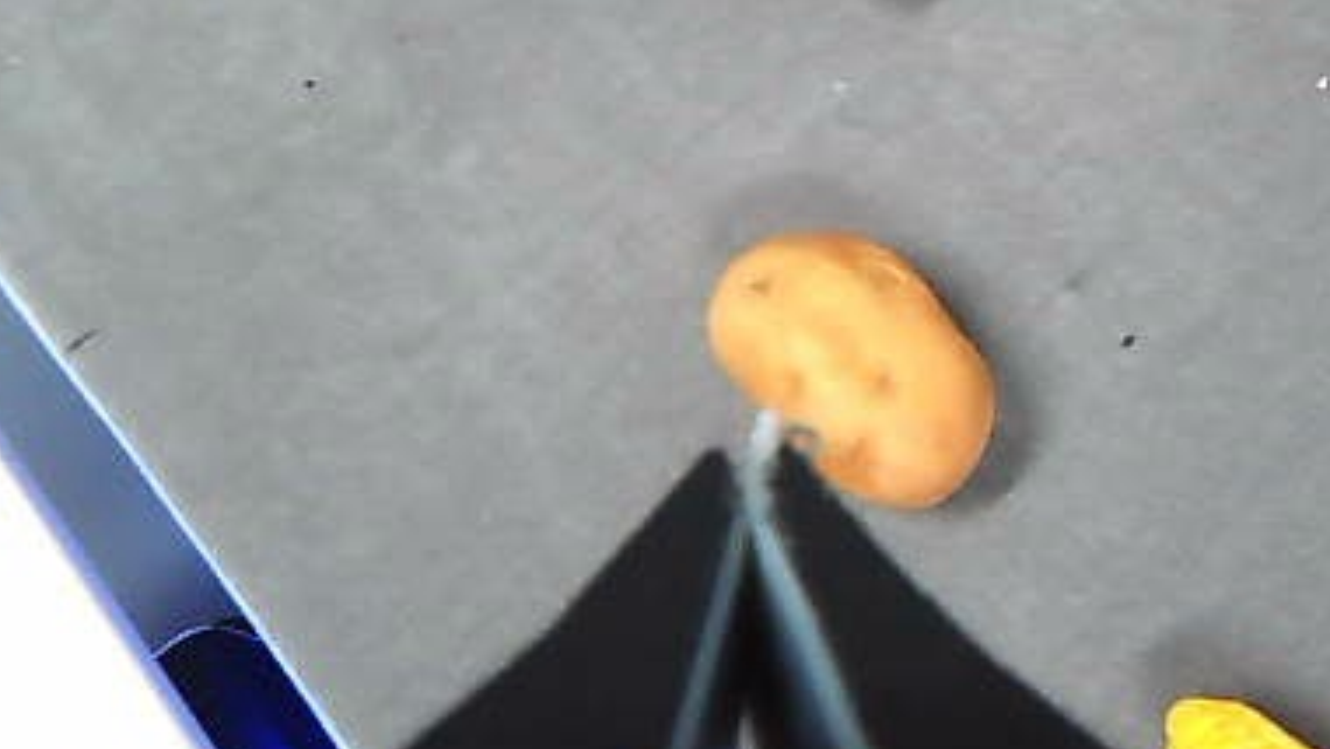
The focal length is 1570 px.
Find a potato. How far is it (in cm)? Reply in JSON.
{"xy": [824, 327], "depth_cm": 44.1}
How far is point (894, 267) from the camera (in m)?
0.459
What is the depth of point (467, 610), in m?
0.462
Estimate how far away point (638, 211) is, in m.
0.514
